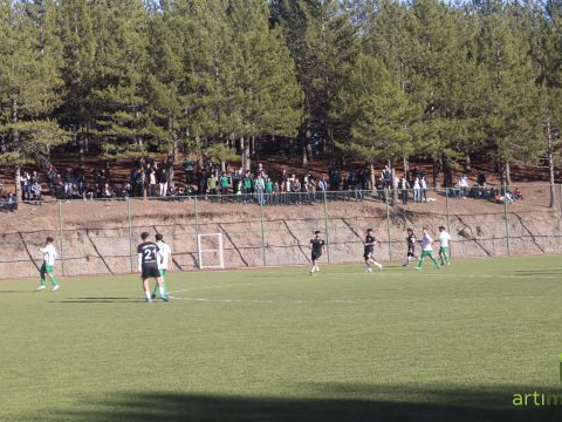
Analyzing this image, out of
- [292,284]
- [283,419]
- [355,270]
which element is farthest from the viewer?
[355,270]

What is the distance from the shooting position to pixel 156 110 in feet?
252

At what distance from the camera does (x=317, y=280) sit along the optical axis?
4219cm

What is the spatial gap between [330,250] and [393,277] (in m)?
23.4

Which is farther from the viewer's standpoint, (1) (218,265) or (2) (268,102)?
(2) (268,102)

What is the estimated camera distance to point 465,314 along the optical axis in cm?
2326

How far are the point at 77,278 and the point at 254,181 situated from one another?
1962cm

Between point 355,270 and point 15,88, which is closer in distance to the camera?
point 355,270

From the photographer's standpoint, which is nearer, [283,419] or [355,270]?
[283,419]

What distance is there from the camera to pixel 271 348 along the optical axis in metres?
18.4

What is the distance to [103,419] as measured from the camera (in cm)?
1231

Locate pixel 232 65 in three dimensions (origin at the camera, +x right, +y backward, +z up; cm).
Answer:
(-341, -7880, 1024)

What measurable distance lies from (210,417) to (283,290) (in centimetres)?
2420

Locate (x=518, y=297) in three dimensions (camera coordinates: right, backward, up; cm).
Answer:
(592, -2802, -215)

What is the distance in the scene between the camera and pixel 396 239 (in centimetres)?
6833

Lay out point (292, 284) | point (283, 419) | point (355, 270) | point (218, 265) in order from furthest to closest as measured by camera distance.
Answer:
point (218, 265), point (355, 270), point (292, 284), point (283, 419)

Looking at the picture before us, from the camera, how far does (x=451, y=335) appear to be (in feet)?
62.7

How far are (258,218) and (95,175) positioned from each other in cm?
1427

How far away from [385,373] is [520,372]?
1.76 meters

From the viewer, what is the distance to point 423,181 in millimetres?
75030

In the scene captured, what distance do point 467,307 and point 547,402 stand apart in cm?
1290

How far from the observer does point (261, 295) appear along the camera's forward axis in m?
33.5

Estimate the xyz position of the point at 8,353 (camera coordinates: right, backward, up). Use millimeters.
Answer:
(-4699, -19345, -2456)
